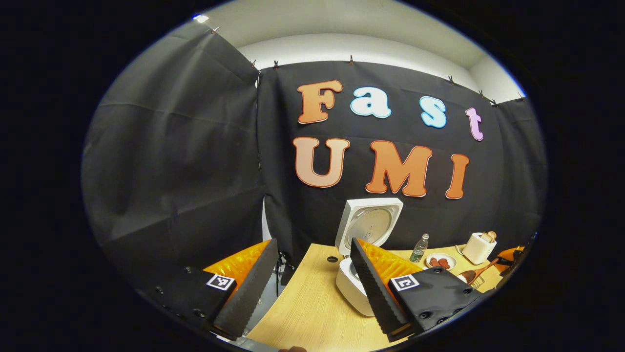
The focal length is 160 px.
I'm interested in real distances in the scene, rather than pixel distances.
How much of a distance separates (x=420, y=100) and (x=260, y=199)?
47.92 inches

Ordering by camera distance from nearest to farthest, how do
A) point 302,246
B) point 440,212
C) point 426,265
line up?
point 426,265, point 440,212, point 302,246

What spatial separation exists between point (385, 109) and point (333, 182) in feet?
1.841

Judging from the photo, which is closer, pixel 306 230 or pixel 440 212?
pixel 440 212

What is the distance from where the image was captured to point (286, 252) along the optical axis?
1.051 m

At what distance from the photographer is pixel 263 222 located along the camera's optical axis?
1.000 m

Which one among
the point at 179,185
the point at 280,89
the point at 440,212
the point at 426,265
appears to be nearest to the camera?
the point at 179,185

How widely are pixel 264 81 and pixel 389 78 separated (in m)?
0.868

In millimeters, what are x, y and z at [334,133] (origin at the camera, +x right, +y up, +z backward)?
(122, 265, -815)

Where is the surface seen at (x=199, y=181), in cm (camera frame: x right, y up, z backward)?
(-44.0, -2.3, -49.9)

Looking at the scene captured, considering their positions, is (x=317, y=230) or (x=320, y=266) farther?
(x=317, y=230)

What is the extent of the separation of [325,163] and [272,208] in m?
0.487

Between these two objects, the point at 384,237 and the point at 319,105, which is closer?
the point at 384,237

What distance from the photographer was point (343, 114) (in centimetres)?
79.4

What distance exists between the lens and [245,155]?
0.820 meters

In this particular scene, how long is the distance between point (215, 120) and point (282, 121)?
0.449m

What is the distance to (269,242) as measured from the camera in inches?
5.48

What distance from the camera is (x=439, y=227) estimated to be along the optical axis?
648mm

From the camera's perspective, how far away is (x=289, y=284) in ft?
1.520

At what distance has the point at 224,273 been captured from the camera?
0.254 feet

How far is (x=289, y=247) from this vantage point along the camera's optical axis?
105.1 centimetres

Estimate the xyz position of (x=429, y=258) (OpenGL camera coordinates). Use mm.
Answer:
(610, -484, -523)

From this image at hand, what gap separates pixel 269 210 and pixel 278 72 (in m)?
1.148
